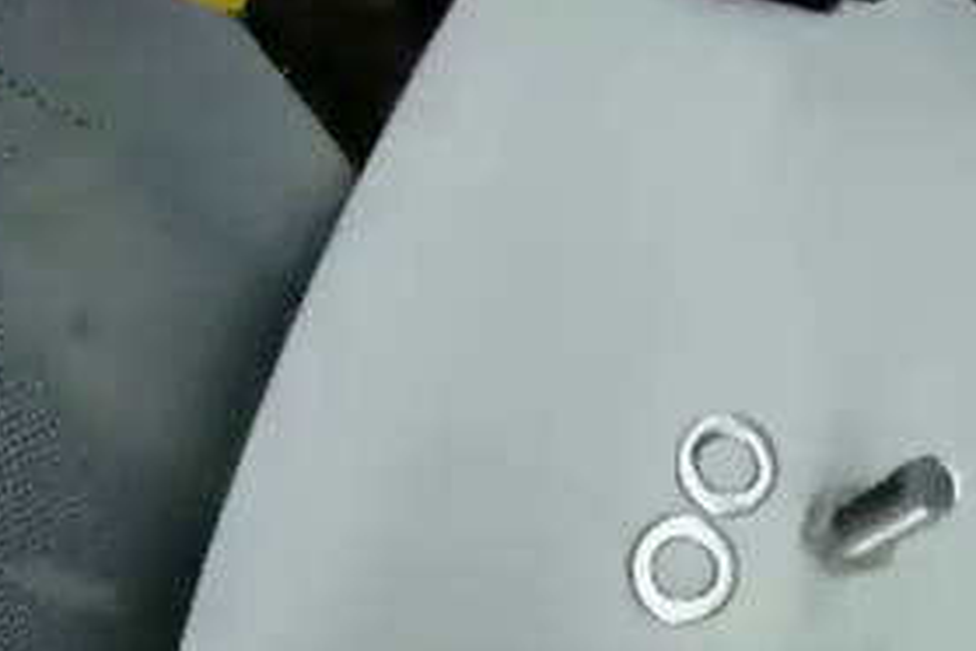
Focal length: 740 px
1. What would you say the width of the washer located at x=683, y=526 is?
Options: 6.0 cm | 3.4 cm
3.4 cm
